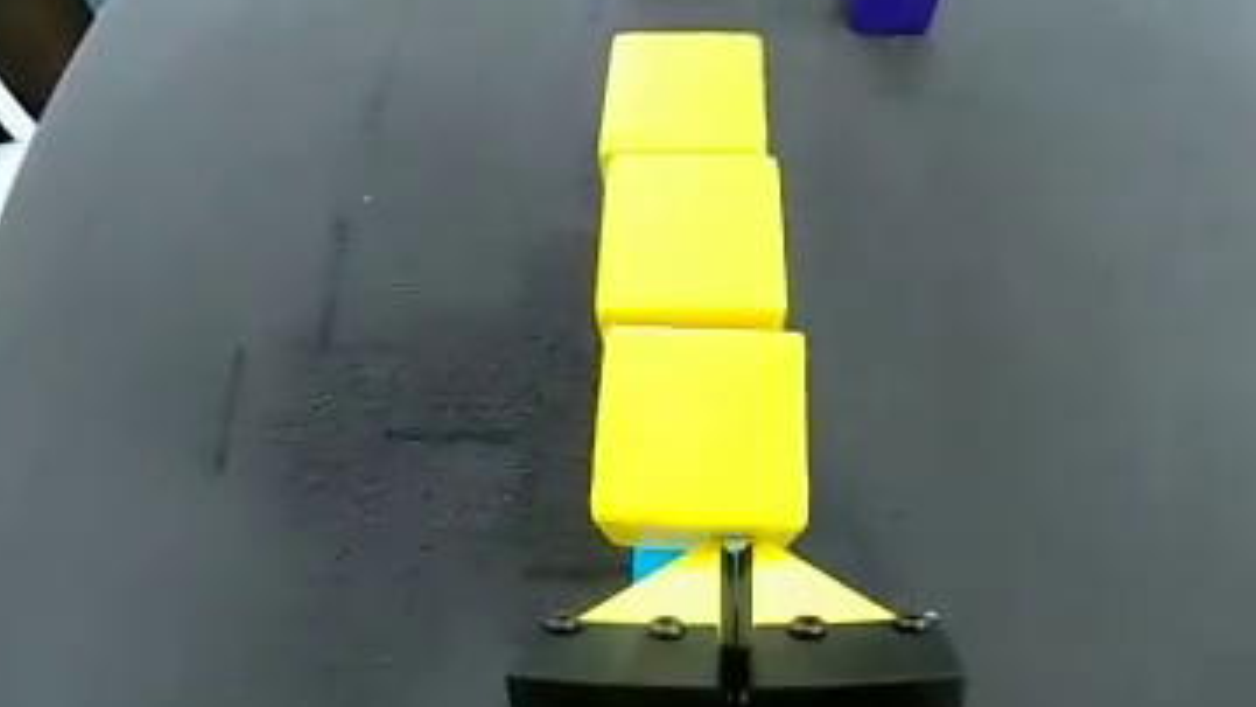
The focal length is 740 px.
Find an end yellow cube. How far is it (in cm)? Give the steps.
Pixel: (680, 85)
Endpoints: (607, 100), (765, 93)
Size in pixels = sqrt((765 - 607)**2 + (100 - 93)**2) = 158 px
True size ~ 3.0 cm
Depth = focal length * true size / size in pixels = 740 * 3.0 / 158 = 14.1 cm
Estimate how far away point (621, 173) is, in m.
0.126
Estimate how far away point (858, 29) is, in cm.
27.1
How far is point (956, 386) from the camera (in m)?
0.205
